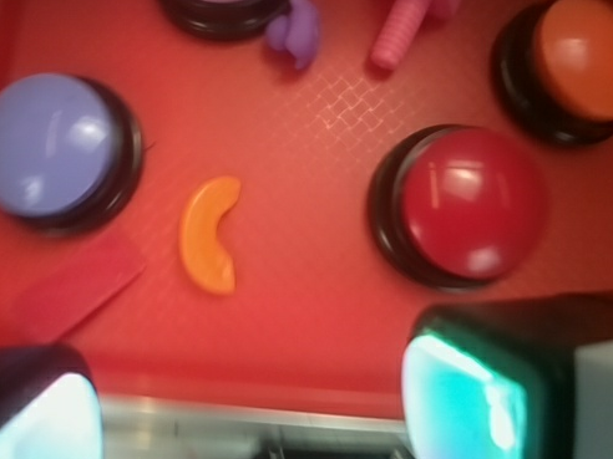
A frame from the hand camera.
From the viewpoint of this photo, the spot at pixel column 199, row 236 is 20.7 cm away.
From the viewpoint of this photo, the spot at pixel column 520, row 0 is 25.0 cm away.
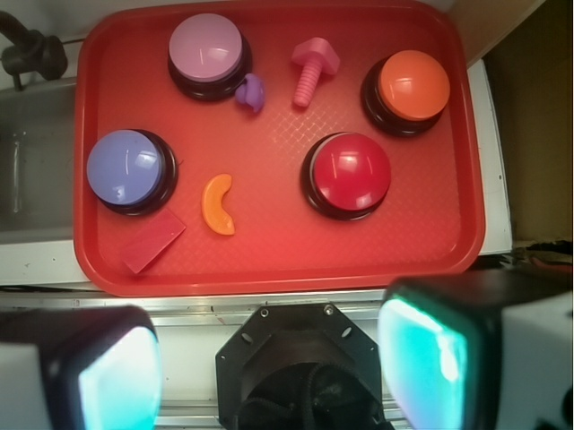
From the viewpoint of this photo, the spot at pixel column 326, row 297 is 28.9 cm away.
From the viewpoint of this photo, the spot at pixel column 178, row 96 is 30.6 cm away.
